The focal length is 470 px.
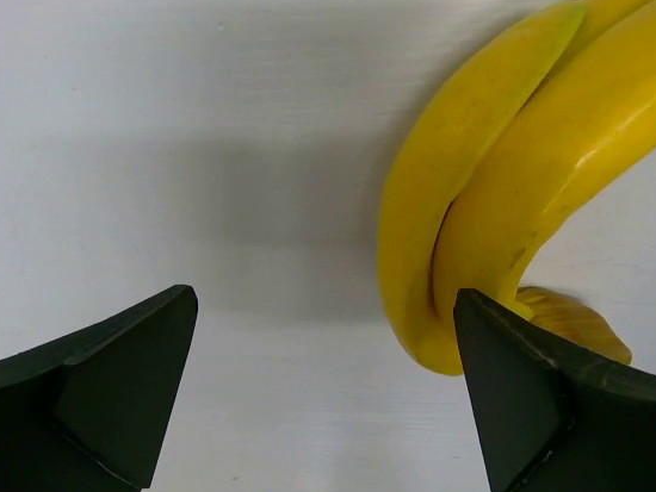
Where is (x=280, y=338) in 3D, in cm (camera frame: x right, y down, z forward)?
(-2.6, 5.1, 25.6)

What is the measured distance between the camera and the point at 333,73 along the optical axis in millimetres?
180

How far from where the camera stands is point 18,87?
0.630 ft

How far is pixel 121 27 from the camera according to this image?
17.7 cm

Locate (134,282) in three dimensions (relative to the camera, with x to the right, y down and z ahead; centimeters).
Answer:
(-10.0, 1.9, 24.2)

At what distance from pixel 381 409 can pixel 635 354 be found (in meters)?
0.143

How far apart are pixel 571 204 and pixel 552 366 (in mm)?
67

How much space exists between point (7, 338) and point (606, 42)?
319 millimetres

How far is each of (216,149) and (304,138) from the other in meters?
0.038

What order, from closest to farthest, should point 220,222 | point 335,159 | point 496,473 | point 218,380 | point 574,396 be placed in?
point 574,396
point 496,473
point 335,159
point 220,222
point 218,380

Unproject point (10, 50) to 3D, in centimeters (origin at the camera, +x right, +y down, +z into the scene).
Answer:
(-12.5, -7.7, 18.4)

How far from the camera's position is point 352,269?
0.749 feet

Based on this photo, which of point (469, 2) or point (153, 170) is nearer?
point (469, 2)

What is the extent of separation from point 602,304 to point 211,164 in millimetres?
200

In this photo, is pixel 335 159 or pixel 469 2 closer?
pixel 469 2

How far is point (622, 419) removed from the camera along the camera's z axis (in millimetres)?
58

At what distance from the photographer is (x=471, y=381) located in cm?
12.9

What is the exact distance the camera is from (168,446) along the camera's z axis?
0.316 m

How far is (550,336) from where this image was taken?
9.8cm

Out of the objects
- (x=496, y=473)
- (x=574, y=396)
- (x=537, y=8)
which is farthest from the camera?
(x=537, y=8)

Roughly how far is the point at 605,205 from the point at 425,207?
0.100 m

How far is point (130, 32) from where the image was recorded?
0.582ft

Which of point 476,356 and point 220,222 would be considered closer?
point 476,356
